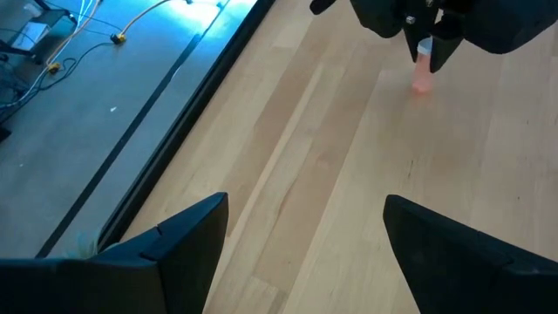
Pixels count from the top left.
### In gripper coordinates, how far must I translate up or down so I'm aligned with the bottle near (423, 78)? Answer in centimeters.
Shift 3.1 cm up.

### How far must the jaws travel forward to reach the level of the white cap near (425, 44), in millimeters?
Close to 251 mm.

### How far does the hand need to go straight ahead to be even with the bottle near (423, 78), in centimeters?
Something like 27.1 cm.

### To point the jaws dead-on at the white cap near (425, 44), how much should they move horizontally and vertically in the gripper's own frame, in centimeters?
It's 15.3 cm right and 7.0 cm up.

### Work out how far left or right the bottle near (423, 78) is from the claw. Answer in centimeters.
16.7 cm right or so.

